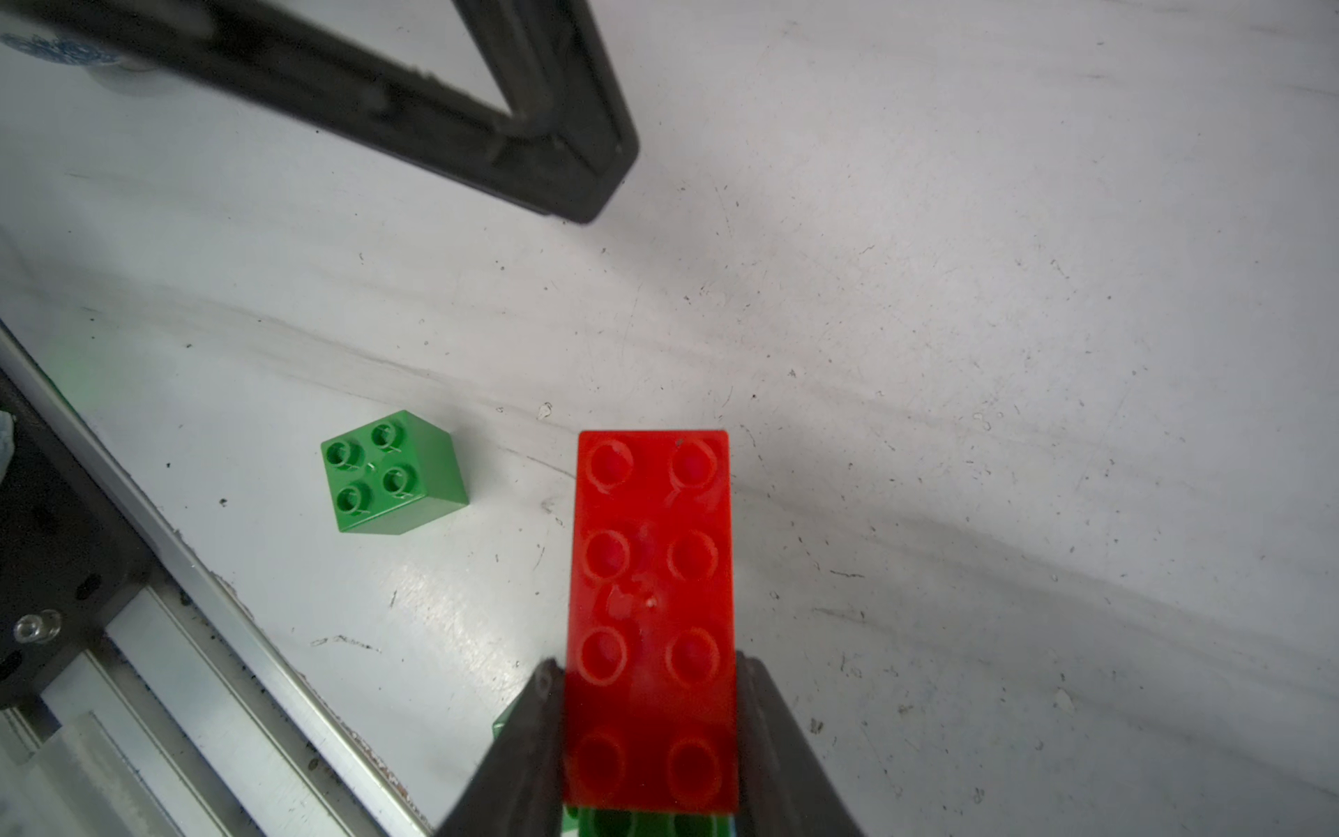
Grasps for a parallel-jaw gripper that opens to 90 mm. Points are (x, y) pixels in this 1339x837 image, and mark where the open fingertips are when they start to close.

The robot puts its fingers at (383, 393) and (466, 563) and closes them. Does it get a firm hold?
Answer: Yes

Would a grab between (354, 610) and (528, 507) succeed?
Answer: No

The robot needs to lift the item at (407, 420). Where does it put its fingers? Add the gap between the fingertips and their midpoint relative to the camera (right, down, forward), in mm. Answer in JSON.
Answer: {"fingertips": [[374, 559], [450, 409]], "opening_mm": 61, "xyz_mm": [-96, 23, 189]}

